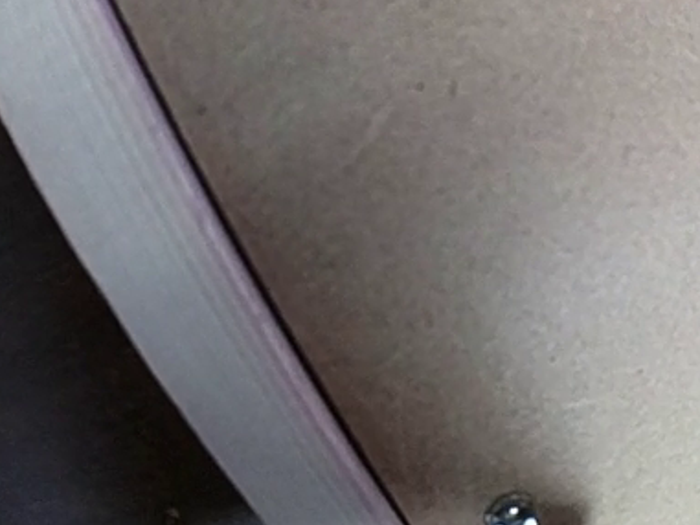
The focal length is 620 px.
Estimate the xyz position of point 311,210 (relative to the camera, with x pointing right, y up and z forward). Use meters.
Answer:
(-0.004, 0.006, 0.068)

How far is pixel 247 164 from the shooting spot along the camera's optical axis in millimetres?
65

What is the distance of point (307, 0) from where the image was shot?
6.1 centimetres

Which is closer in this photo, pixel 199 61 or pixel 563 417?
pixel 199 61

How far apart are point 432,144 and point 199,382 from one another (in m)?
0.037

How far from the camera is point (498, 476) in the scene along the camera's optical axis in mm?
86

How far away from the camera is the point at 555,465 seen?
88 millimetres

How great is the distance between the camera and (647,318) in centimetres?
8.2

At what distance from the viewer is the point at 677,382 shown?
0.286 feet

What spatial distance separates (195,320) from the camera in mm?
62

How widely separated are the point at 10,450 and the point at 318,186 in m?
0.065

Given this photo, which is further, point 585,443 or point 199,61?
point 585,443

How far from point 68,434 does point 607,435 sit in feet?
0.272

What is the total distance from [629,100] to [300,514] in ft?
0.217

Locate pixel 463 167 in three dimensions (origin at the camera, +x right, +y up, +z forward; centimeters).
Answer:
(1.3, 1.1, 7.0)

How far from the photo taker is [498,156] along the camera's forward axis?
2.76 inches

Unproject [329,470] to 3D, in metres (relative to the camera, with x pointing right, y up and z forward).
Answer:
(-0.003, -0.025, 0.071)

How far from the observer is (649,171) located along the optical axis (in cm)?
7.4

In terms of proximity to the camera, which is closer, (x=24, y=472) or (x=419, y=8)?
(x=419, y=8)

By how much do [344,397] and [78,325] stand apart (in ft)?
0.126
